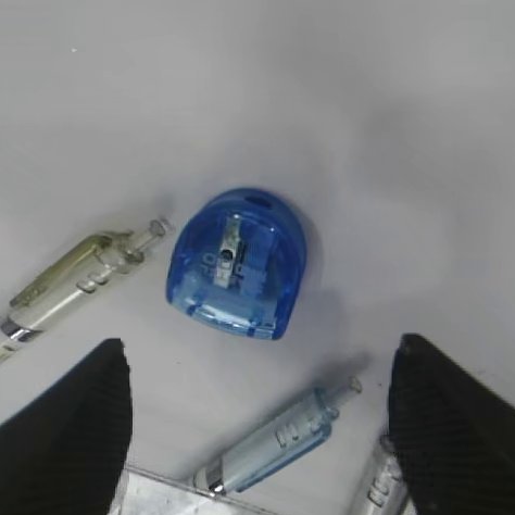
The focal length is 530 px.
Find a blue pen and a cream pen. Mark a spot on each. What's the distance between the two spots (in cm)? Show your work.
Blue pen: pixel (275, 439), depth: about 16.9 cm
Cream pen: pixel (44, 315), depth: about 16.9 cm
Offset across the image: about 8.3 cm
Depth offset = 16.9 - 16.9 = 0.0 cm
Total distance = sqrt(offset across the image^2 + depth offset^2) = sqrt(8.3^2 + 0.0^2) = 8.3 cm
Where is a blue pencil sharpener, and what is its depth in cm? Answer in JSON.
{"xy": [236, 265], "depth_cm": 14.8}
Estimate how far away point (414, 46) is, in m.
0.137
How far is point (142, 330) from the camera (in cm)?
17.5
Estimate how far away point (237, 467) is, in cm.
17.5
